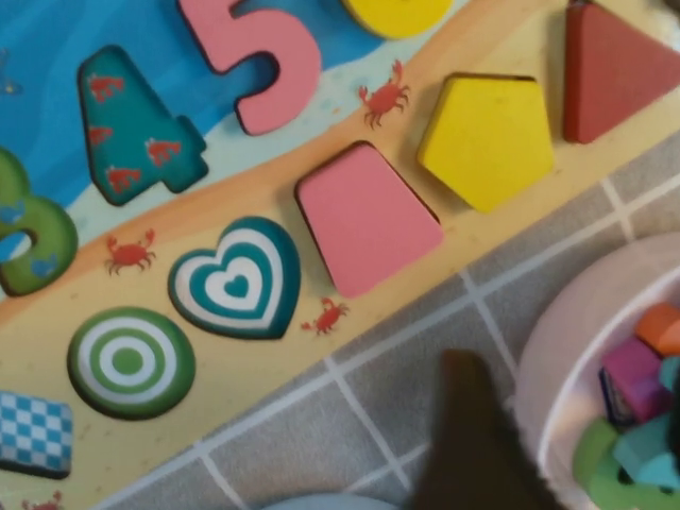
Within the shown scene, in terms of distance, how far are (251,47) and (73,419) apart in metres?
0.115

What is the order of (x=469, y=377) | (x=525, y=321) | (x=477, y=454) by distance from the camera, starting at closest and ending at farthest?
(x=477, y=454) → (x=469, y=377) → (x=525, y=321)

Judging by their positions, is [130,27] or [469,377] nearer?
[469,377]

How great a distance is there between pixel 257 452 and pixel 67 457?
0.055 meters

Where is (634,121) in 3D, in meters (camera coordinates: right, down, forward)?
(0.079, -0.038, 0.176)

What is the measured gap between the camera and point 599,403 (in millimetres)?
203

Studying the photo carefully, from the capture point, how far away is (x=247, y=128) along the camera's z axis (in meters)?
0.160

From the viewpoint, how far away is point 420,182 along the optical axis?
0.174 meters

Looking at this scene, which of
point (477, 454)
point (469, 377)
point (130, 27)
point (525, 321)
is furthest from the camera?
point (525, 321)

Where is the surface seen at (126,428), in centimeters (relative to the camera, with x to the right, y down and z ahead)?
(-6.2, 4.9, 18.9)

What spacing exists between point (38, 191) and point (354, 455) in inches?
4.63

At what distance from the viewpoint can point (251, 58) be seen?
0.161 meters

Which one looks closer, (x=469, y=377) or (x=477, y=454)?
(x=477, y=454)

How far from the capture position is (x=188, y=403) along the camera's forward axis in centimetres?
18.8

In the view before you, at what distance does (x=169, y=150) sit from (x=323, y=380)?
3.13 inches

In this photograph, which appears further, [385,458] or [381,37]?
[385,458]

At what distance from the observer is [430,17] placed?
0.515ft

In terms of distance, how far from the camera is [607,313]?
0.171 m

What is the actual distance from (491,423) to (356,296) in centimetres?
8.9

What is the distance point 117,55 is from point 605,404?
0.567 ft

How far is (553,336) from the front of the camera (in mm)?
182

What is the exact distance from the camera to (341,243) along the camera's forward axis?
169 millimetres

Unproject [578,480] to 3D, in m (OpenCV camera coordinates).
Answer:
(0.074, 0.069, 0.204)
